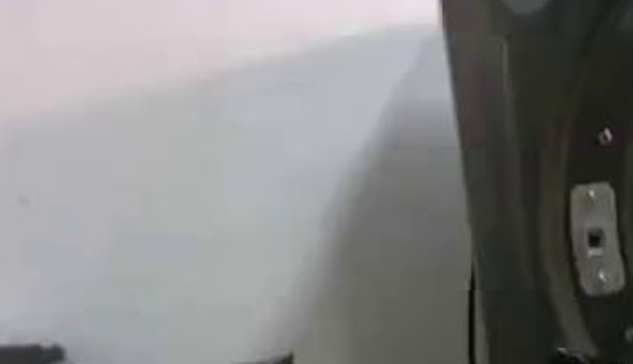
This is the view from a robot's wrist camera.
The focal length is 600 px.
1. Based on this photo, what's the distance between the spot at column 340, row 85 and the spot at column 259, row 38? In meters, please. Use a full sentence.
From the spot at column 340, row 85 to the spot at column 259, row 38 it is 0.20 m.
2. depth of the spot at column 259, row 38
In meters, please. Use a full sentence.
Measured from the camera, the spot at column 259, row 38 is 1.31 m away.
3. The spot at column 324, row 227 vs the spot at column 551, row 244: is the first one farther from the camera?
Yep
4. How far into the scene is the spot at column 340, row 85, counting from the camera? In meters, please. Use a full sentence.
The distance from the camera to the spot at column 340, row 85 comes out to 1.26 m.
